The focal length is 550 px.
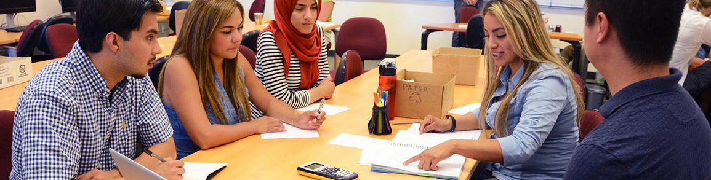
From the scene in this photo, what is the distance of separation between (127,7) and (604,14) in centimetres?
115

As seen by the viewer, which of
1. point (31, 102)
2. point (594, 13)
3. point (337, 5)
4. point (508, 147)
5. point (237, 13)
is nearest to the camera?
point (594, 13)

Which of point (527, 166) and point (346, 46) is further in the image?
point (346, 46)

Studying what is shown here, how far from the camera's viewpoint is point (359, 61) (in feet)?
11.1

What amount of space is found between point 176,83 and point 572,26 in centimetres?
596

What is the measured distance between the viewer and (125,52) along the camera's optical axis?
148 cm

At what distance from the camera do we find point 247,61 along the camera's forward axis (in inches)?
94.7

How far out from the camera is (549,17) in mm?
6924

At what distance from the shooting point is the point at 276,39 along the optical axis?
263cm

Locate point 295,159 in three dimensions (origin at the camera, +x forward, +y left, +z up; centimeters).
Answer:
(175, 19, -22)

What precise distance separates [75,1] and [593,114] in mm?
5728

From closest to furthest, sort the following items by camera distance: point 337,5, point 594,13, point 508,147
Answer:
point 594,13 < point 508,147 < point 337,5

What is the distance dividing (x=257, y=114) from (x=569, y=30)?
5.49 m

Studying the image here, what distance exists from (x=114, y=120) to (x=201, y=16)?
608 mm

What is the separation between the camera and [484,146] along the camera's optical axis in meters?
1.69

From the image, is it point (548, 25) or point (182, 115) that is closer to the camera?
point (182, 115)

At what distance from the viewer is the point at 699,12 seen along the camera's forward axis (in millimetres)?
3869

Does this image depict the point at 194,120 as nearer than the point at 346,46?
Yes

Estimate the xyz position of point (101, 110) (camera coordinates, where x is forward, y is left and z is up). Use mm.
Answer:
(1516, 709, -57)

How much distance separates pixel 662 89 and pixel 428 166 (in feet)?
2.60

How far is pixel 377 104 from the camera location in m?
2.01

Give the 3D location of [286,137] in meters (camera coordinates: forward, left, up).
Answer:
(1.99, 0.25, -0.17)

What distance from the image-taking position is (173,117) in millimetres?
2063
